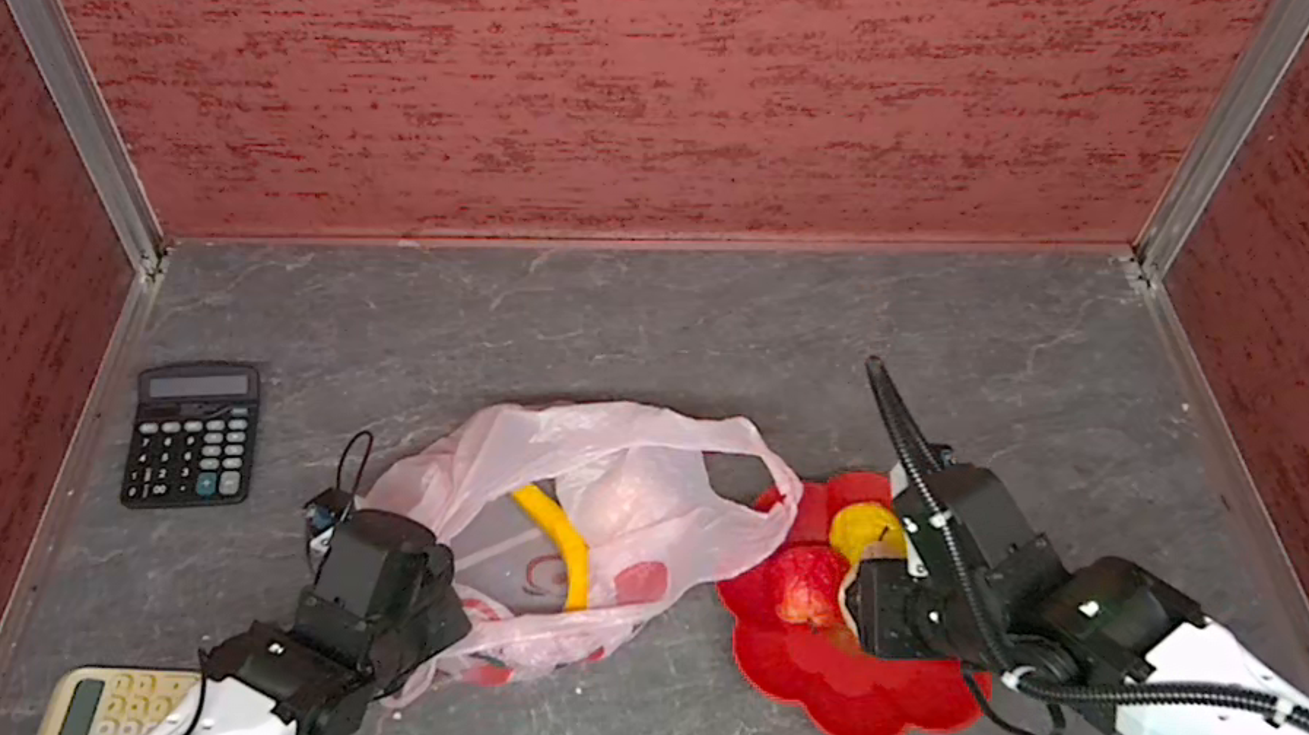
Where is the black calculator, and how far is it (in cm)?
(193, 438), 103.9 cm
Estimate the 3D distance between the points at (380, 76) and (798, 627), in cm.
68.3
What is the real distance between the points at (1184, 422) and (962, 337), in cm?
23.8
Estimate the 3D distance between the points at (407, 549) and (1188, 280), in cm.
100.2
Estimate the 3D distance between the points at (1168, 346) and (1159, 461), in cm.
19.3
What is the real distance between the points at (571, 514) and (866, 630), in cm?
30.2
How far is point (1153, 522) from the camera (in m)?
1.02
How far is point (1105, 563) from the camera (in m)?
0.59
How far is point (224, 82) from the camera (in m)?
1.10
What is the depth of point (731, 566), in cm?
92.3
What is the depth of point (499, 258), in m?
1.23
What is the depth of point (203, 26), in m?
1.04
